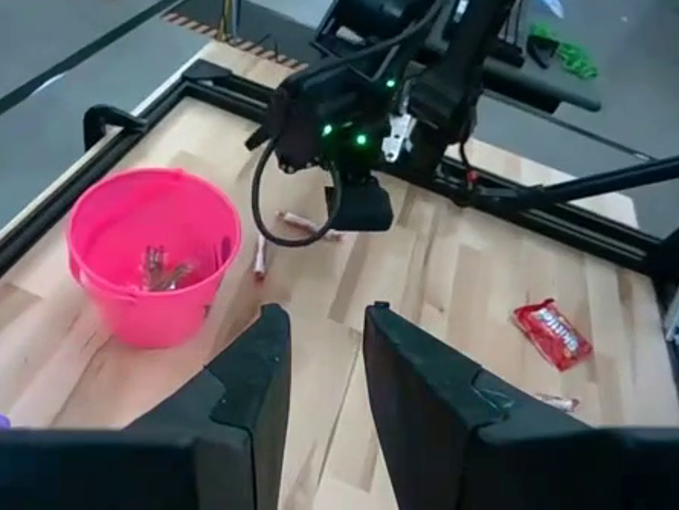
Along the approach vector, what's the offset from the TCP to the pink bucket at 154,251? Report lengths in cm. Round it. 39 centimeters
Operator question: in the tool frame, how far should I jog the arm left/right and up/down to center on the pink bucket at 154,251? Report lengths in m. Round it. 0.15 meters to the left; 0.14 meters down
